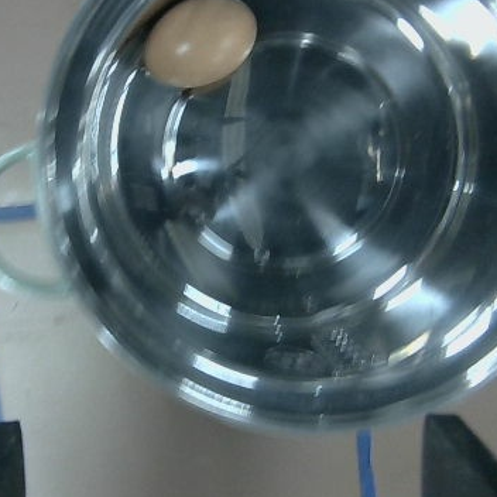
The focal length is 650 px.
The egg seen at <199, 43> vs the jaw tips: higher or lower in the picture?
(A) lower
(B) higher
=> B
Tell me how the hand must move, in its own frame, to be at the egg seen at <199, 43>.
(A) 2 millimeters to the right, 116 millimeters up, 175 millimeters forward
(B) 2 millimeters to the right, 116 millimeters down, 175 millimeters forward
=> A
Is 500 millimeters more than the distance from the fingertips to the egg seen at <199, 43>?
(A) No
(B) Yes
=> B
